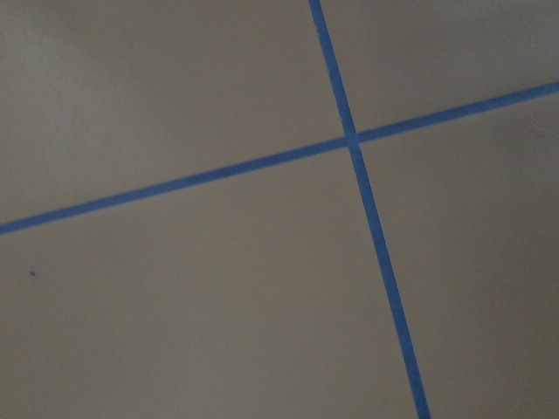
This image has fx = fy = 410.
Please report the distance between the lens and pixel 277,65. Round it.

15 inches.

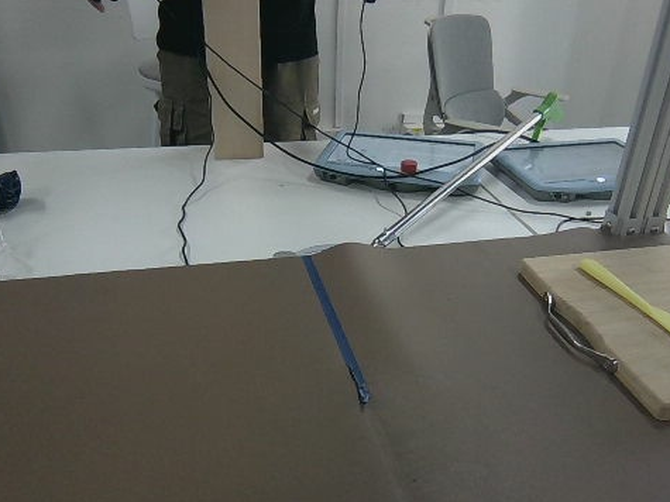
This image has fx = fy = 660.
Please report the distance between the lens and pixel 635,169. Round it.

29 inches.

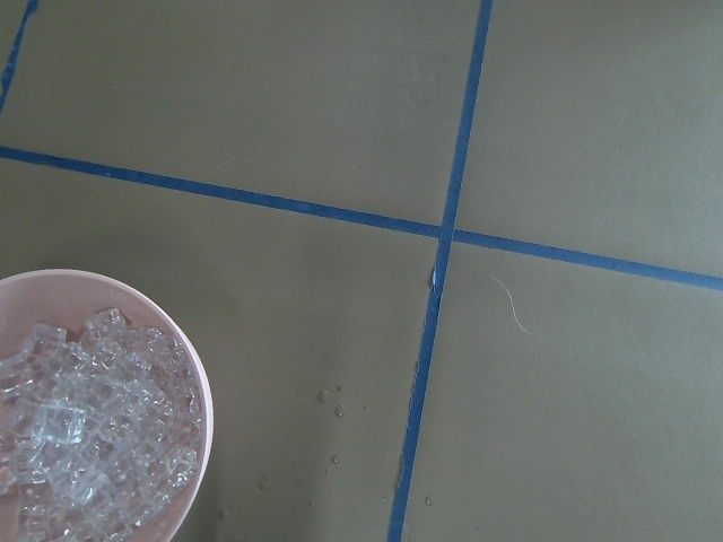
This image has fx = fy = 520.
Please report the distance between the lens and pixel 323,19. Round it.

18 inches.

